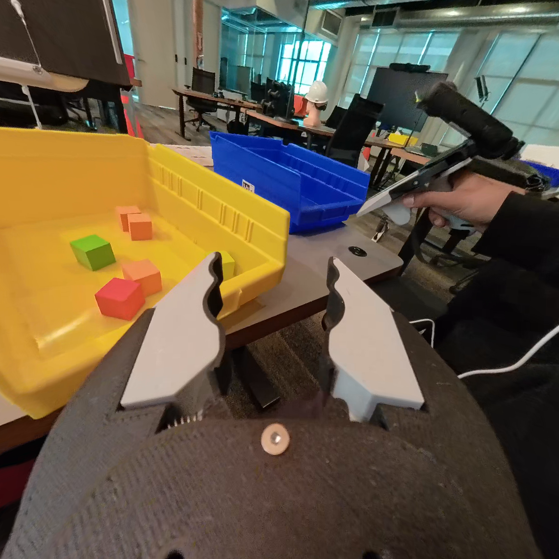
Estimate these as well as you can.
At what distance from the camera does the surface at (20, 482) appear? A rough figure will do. 46 centimeters
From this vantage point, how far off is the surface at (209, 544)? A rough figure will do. 4 centimeters
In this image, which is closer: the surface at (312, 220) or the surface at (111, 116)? the surface at (312, 220)
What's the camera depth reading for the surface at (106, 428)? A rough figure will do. 6 centimeters
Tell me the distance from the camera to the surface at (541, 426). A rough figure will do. 17 centimeters
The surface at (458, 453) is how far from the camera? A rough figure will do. 5 centimeters
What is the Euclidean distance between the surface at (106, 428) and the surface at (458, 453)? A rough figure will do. 8 centimeters
